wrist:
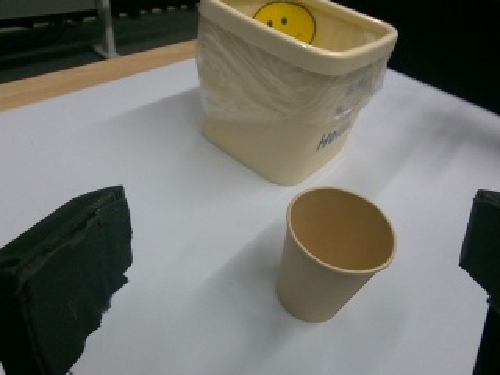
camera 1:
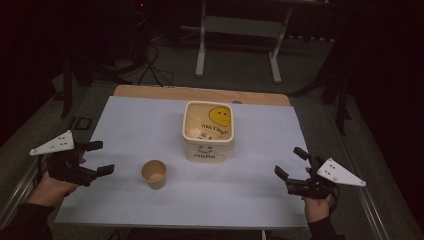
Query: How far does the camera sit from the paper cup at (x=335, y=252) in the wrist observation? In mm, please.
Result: approx. 272 millimeters
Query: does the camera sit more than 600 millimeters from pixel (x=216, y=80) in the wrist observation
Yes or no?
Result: no
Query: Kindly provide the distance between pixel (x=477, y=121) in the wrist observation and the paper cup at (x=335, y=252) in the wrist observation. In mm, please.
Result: approx. 463 millimeters
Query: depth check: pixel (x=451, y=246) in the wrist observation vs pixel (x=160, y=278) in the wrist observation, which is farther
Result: pixel (x=451, y=246) in the wrist observation
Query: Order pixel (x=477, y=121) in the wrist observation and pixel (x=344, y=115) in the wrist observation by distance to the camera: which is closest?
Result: pixel (x=344, y=115) in the wrist observation
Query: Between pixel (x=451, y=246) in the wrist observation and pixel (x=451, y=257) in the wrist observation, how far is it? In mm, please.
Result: approx. 16 millimeters
